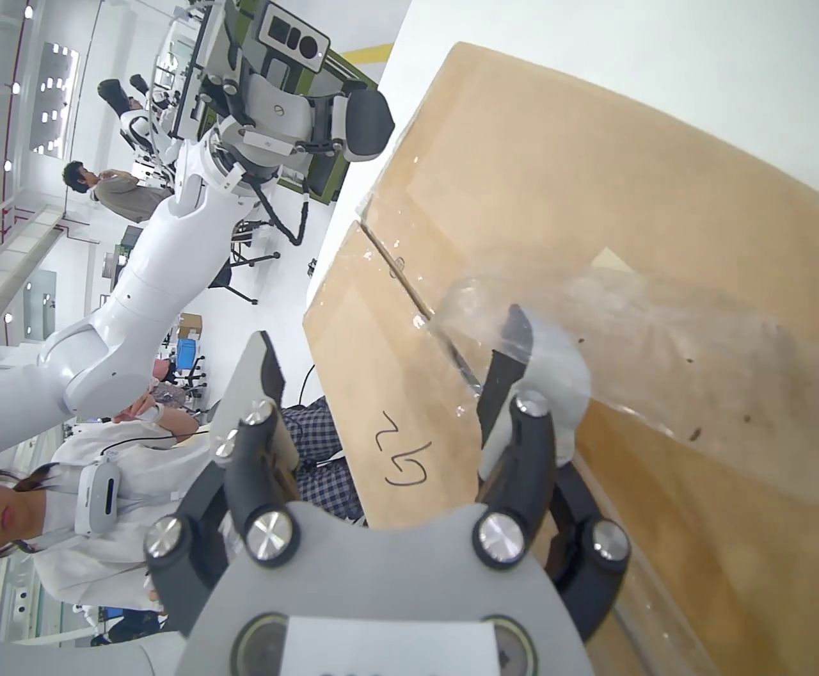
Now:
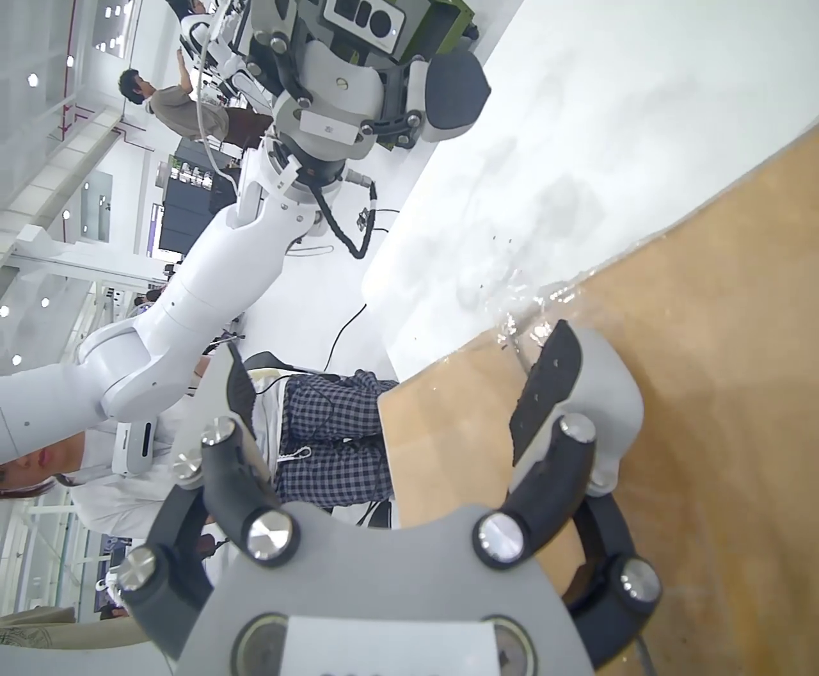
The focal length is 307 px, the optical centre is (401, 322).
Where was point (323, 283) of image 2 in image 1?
[282, 338]
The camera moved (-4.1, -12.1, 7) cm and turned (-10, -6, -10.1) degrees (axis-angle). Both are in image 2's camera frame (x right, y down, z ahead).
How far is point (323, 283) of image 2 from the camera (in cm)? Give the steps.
In image 1: (282, 338)
Lens distortion: small
Without the rotation = (282, 338) rotated by (10, 6, 10.1) degrees = (320, 267)
Parallax in y = 267 - 283 = -16 px
Pixels from centre = 267 - 322 = -55 px
Depth = (focal length × move down - pixels from centre × move ahead) / parallax = (307 × (-12.1) - (-55) × 7) / (-16) = (-3714.7 - (-385)) / (-16) = -3329.7 / (-16) = 208.1 cm
